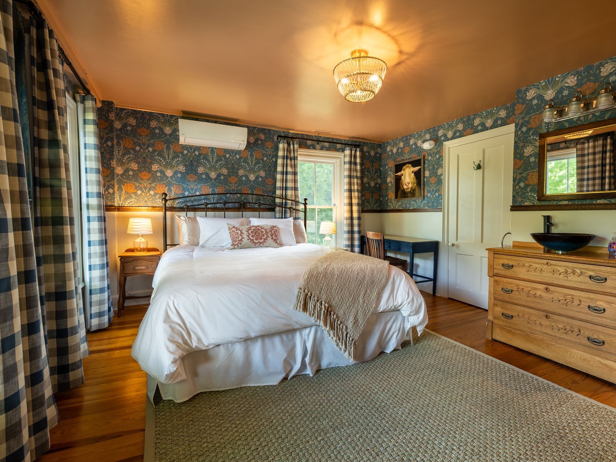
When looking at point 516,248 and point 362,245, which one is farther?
point 362,245

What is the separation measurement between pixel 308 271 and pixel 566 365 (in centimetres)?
207

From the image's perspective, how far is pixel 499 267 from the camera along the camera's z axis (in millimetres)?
2790

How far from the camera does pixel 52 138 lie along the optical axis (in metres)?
1.95

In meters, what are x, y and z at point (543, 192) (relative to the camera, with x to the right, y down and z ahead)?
(2.20, -0.36, 2.87)

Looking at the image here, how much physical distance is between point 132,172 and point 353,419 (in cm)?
365

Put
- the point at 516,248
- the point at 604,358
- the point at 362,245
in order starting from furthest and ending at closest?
the point at 362,245 → the point at 516,248 → the point at 604,358

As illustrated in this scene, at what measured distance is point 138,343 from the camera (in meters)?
1.98

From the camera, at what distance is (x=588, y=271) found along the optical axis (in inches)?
85.8

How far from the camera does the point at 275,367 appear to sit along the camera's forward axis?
2.11 meters

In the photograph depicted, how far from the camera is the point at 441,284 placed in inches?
172

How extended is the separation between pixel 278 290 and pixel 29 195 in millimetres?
1556

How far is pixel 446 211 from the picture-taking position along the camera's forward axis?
4252mm

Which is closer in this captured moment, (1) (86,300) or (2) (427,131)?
(1) (86,300)

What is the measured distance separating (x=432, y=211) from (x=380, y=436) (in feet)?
11.3

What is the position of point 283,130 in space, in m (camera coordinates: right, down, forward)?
(-0.35, -1.48, 4.61)

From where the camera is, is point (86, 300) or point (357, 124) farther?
point (357, 124)

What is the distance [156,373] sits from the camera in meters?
1.79

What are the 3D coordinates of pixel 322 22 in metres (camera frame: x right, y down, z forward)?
(0.09, -1.37, 2.06)

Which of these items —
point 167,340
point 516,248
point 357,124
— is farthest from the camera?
point 357,124

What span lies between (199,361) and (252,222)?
2126mm

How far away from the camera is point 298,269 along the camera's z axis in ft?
7.48

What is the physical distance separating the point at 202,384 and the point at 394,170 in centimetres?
424
